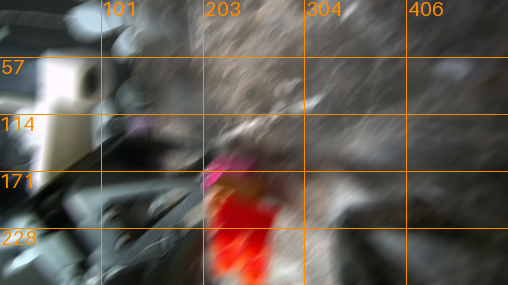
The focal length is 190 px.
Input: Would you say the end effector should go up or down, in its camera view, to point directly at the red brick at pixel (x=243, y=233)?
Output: down
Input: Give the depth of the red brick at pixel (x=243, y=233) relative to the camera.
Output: 11.3 cm
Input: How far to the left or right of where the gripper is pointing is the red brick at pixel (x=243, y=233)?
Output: left 1.6 cm
